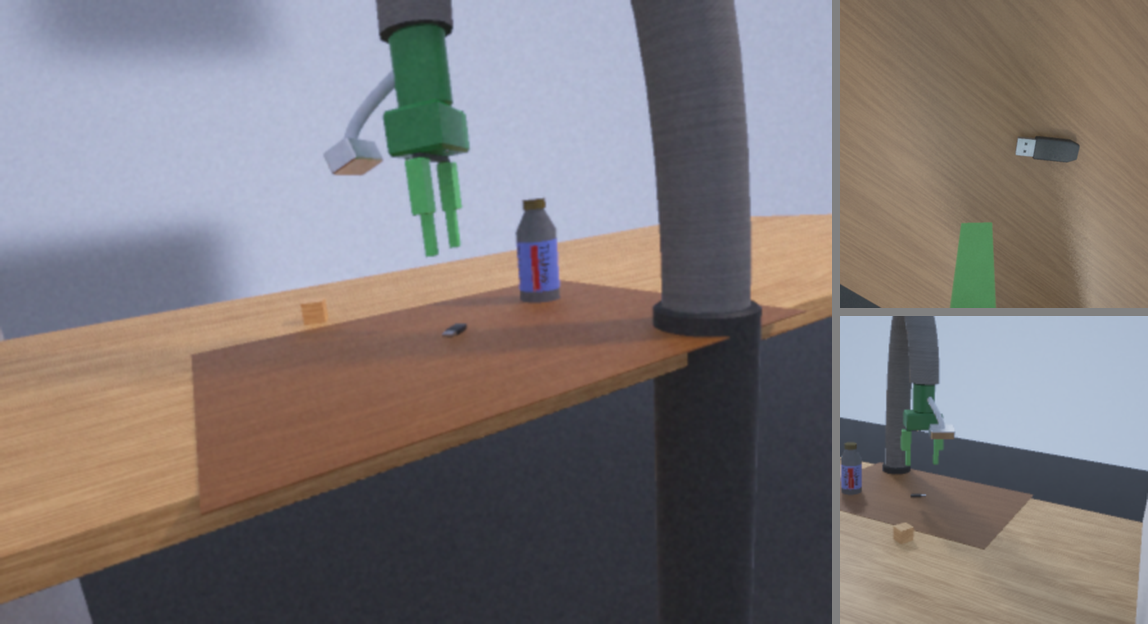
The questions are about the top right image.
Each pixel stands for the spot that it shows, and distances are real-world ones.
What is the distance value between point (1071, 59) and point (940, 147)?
0.334ft

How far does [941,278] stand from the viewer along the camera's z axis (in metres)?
0.24

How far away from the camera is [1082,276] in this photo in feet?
0.79

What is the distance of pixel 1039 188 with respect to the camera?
0.21 meters

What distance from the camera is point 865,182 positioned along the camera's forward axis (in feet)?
0.67

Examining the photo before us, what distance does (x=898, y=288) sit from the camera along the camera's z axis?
24.3 cm

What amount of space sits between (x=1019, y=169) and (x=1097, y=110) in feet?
0.21

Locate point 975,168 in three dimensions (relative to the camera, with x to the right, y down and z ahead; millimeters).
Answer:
(-13, 10, 203)

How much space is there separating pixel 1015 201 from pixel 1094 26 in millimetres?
126

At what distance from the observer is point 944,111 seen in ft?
0.62

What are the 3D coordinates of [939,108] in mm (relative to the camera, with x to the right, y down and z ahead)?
(-36, -30, 187)

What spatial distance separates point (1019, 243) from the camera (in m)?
0.23

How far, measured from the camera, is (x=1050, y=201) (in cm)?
21.5

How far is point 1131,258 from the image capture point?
236 mm

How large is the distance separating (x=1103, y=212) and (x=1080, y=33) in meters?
0.13

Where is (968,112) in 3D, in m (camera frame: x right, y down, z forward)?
(-0.017, -0.027, 0.188)
